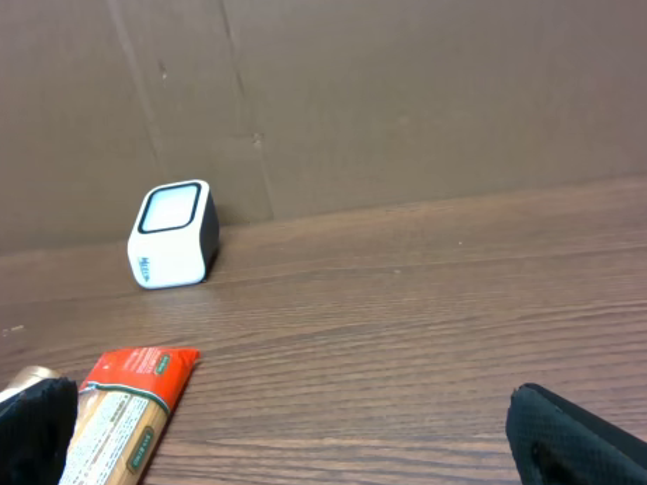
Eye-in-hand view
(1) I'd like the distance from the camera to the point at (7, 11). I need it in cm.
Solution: 56.7
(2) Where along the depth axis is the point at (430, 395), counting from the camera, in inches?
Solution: 13.0
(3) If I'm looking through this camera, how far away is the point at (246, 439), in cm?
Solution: 31.9
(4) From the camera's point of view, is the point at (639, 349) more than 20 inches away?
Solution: no
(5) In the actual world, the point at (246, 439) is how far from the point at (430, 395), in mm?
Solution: 134
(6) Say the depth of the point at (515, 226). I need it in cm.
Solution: 53.2
